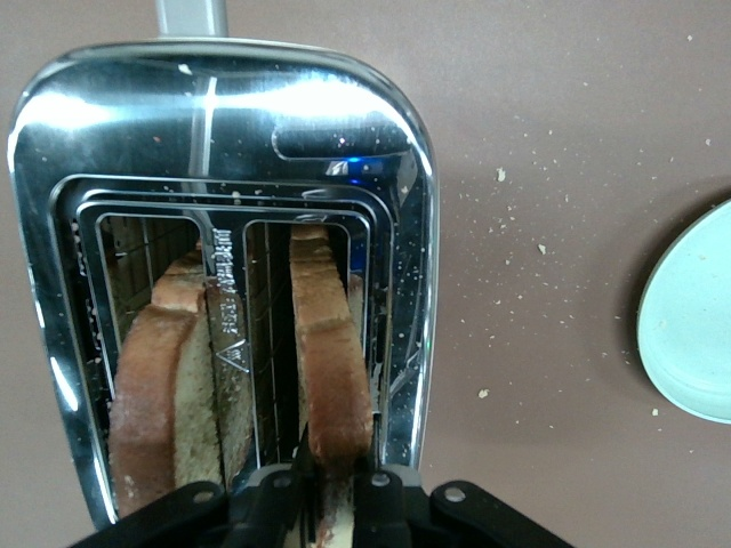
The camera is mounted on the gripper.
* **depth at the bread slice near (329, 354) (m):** 0.128
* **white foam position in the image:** No white foam visible.
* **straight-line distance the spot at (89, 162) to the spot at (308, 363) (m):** 0.099
